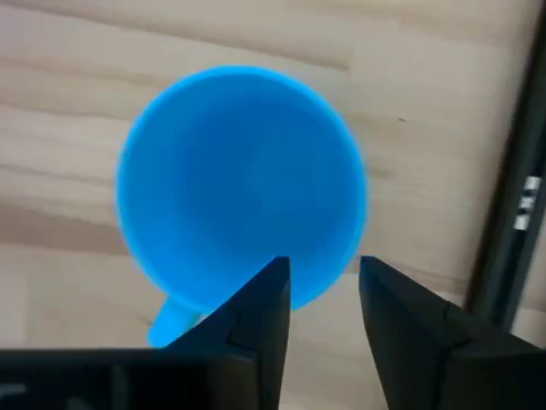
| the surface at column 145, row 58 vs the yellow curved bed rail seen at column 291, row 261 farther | No yellow curved bed rail in this image |
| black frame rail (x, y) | column 526, row 171 |
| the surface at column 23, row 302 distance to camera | 252 mm |
